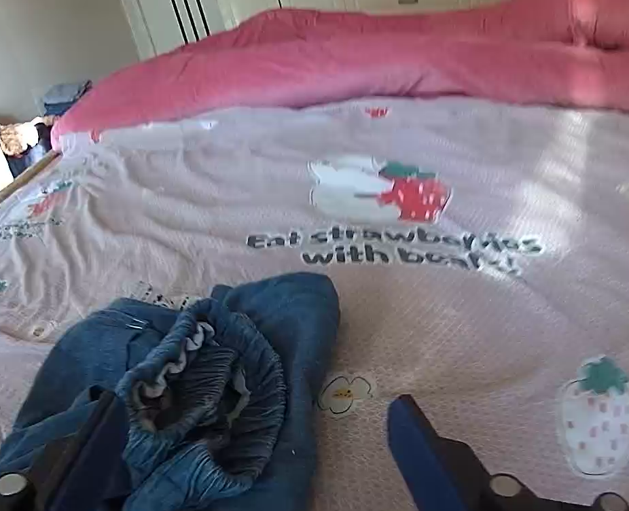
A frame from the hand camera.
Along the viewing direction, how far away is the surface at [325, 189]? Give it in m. ~0.432 m
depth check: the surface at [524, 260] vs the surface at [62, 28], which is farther the surface at [62, 28]
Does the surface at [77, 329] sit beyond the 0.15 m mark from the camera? yes
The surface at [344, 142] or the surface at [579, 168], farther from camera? the surface at [344, 142]
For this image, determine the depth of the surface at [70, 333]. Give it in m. ~0.235 m
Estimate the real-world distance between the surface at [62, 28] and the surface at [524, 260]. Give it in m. ~3.042 m
